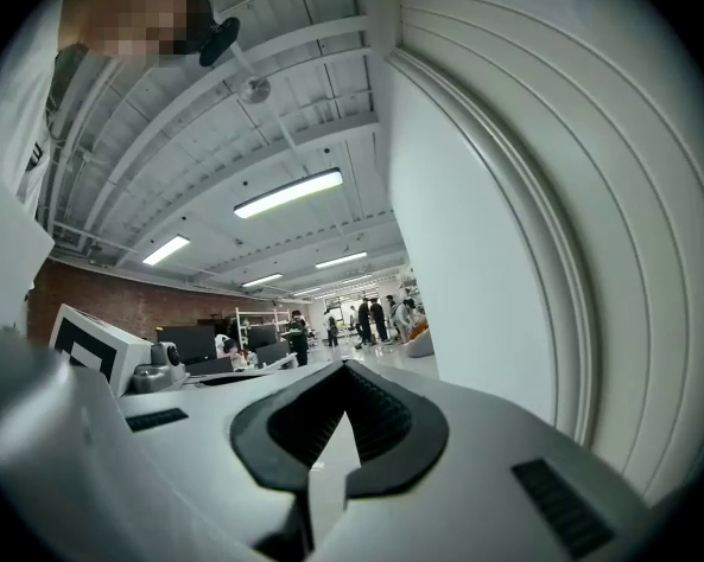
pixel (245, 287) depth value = 144.3 inches
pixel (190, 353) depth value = 56.8 inches
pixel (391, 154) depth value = 51.6 inches
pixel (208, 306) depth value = 135.8 inches
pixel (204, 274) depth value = 129.4 inches
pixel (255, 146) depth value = 54.0 inches
